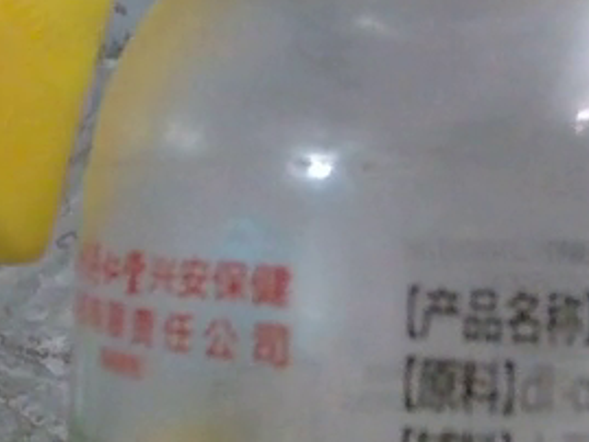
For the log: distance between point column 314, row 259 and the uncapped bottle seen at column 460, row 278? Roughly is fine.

7 mm

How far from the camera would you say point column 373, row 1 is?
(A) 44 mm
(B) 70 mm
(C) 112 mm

(A)

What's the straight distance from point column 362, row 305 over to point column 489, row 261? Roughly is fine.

6 mm

